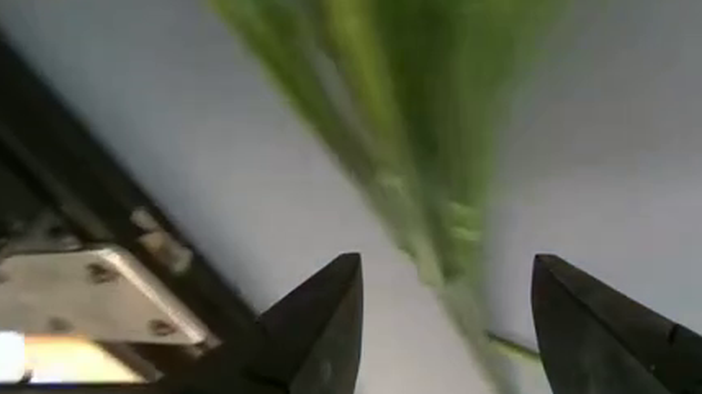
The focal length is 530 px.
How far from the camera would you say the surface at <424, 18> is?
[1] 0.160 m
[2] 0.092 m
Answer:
[2]
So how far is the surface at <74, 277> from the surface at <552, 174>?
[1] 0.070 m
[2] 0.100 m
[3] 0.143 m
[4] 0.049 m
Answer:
[3]
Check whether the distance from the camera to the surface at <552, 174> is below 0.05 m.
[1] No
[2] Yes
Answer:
[1]
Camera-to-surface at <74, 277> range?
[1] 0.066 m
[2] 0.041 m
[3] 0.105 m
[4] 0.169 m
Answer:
[4]
